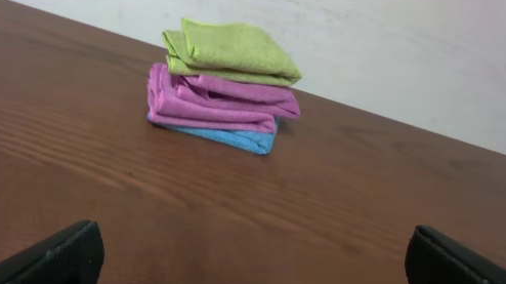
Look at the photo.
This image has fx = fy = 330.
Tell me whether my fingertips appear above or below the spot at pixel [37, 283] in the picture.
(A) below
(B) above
B
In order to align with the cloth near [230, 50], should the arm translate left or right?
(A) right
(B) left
B
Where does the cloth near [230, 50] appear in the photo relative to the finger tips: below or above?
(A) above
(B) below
A
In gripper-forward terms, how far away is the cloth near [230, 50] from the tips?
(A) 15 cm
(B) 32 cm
B
